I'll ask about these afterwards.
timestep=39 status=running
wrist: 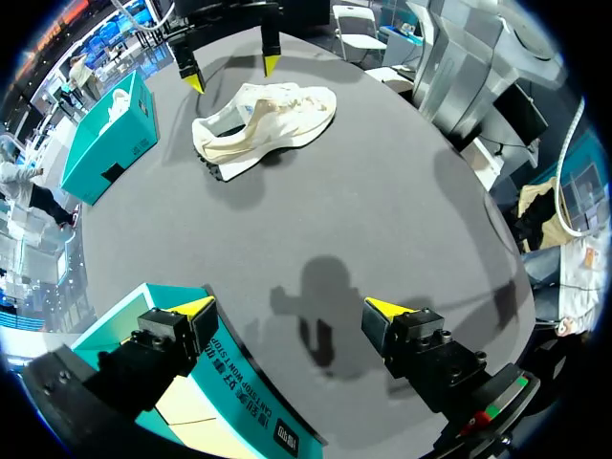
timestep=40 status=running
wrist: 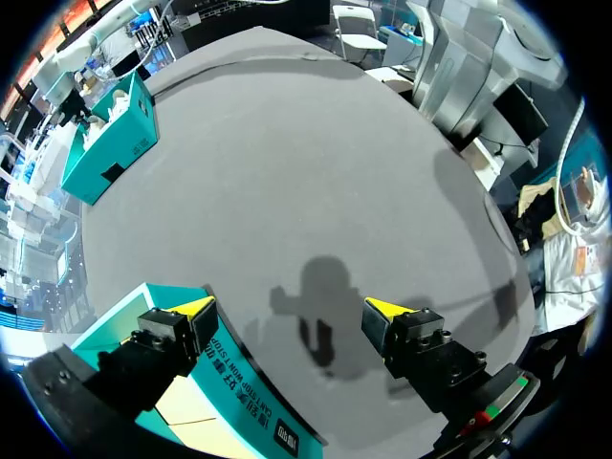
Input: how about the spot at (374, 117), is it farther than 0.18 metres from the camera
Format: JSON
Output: {"value": true}
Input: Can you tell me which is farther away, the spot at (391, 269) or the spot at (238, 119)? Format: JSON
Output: {"value": "spot at (238, 119)"}
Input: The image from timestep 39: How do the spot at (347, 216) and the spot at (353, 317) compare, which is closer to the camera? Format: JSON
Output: {"value": "spot at (353, 317)"}
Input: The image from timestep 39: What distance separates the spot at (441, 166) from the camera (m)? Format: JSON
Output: {"value_m": 0.344}
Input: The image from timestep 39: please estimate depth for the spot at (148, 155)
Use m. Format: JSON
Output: {"value_m": 0.384}
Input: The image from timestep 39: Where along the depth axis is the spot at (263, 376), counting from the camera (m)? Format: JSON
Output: {"value_m": 0.251}
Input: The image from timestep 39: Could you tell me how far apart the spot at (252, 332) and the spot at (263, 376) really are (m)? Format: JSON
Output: {"value_m": 0.078}
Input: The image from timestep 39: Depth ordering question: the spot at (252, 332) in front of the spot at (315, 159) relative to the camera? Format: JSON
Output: {"value": true}
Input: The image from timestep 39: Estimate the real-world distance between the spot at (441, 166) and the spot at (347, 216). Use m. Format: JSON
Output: {"value_m": 0.257}
